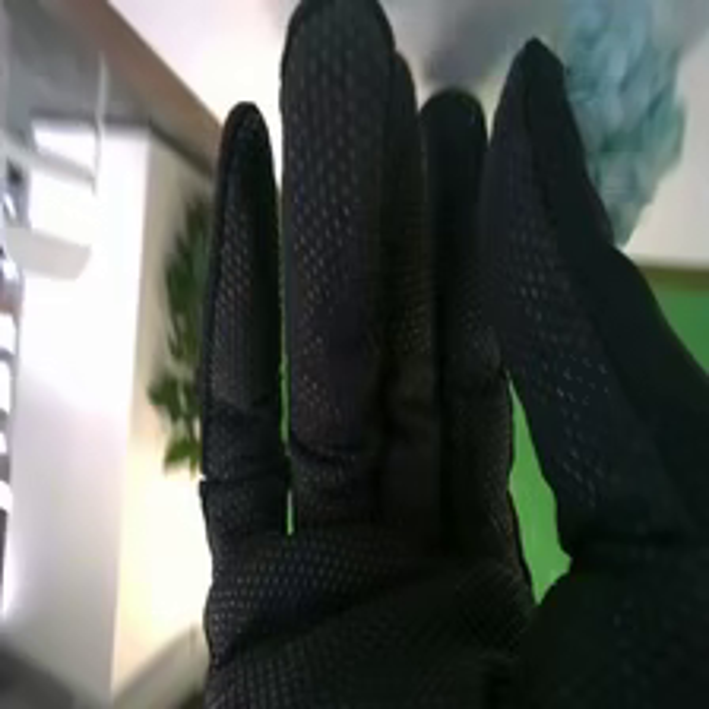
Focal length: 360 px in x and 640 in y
The surface at <52, 346> vs the surface at <71, 181>: is the first one nearer the camera?
A: Yes
B: No
=> B
Give an estimate of the distance between the surface at <90, 280> and the surface at <93, 561>.
A: 0.54 m
B: 2.46 m
C: 1.16 m
=> C
Give me the depth of the surface at <90, 280>.
A: 7.57 m
B: 4.44 m
C: 2.60 m
=> C
I want to know how far the surface at <172, 242> is from the surface at <204, 194>.
A: 0.61 m
B: 0.37 m
=> B
Is the surface at <45, 324> at less than 4 m from the camera?
A: No
B: Yes
=> B
The surface at <93, 561> is how far from the camera?
A: 11.33 m
B: 2.57 m
C: 5.40 m
D: 23.76 m
=> B
depth from camera for the surface at <172, 242>
A: 1.30 m
B: 0.63 m
C: 2.70 m
=> C
